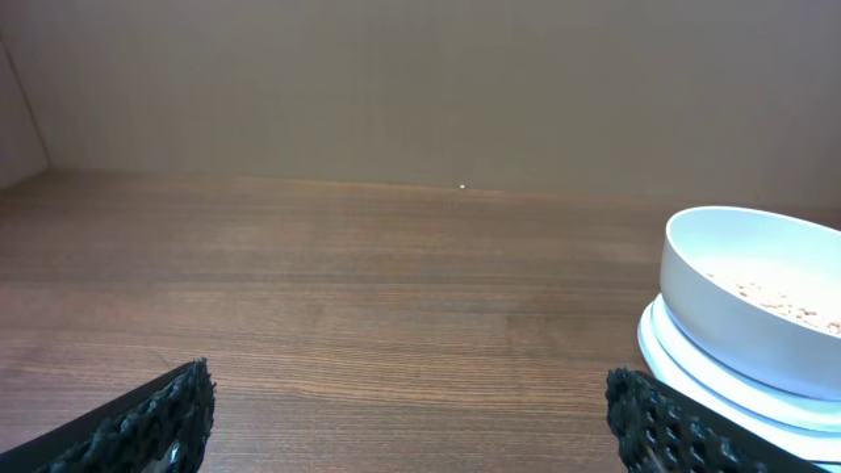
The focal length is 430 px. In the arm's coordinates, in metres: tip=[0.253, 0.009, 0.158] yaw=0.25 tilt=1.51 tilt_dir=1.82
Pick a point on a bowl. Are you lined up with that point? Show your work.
Bowl: pixel (731, 243)
Where the gripper would land if lowered straight down: below the picture
Offset right in the picture ≈ 0.270 m
Offset up in the picture ≈ 0.248 m
Picture right, in the arm's axes = (cos(yaw), sin(yaw)) = (cos(0.25), sin(0.25)) = (0.969, 0.247)
Picture up, in the arm's axes = (-sin(yaw), cos(yaw)) = (-0.247, 0.969)
Move = offset right * picture right + offset up * picture up = 0.270 * (0.969, 0.247) + 0.248 * (-0.247, 0.969) = (0.200, 0.307) m
New position = tip + move = (0.253, 0.009) + (0.200, 0.307) = (0.453, 0.316) m
Length of the move = sqrt(0.200^2 + 0.307^2) = 0.366 m
Lined up (within 0.02 m)? 0.366 >= 0.02, so no
